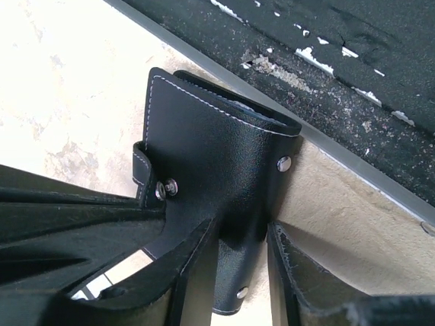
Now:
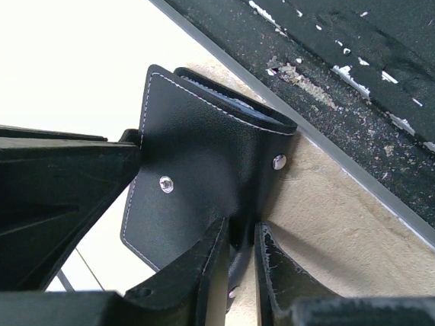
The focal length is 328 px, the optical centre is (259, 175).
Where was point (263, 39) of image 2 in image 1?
[235, 34]
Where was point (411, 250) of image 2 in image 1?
[397, 223]
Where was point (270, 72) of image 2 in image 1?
[245, 66]
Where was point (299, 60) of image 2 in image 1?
[269, 50]
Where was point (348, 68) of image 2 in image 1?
[310, 50]
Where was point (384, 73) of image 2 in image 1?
[344, 49]
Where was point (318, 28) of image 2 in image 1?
[277, 15]
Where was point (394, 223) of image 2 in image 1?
[377, 197]
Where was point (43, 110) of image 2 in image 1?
[48, 133]
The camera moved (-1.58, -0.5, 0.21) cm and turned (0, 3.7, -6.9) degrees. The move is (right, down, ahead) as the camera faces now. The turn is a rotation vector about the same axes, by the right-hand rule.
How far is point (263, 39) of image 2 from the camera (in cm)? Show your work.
Match in image 1: (235, 34)
Lens distortion: small
Without the rotation = (235, 34) rotated by (0, -3.7, 6.9) degrees = (231, 30)
Shift in x = 231 − 263 = -32 px
Pixels from centre = 231 − 259 = -28 px
Depth = (focal length × move right − pixels from centre × move ahead) / shift = (328 × (-1.58) − (-28) × 0.21) / (-32) = (-518.24 − (-5.88)) / (-32) = -512.36 / (-32) = 16.0 cm
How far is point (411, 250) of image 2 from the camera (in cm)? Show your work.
Match in image 1: (397, 223)
Lens distortion: small
Without the rotation = (397, 223) rotated by (0, -3.7, 6.9) degrees = (366, 236)
Shift in x = 366 − 411 = -45 px
Pixels from centre = 366 − 259 = 107 px
Depth = (focal length × move right − pixels from centre × move ahead) / shift = (328 × (-1.58) − 107 × 0.21) / (-45) = (-518.24 − 22.47) / (-45) = -540.71 / (-45) = 12.0 cm
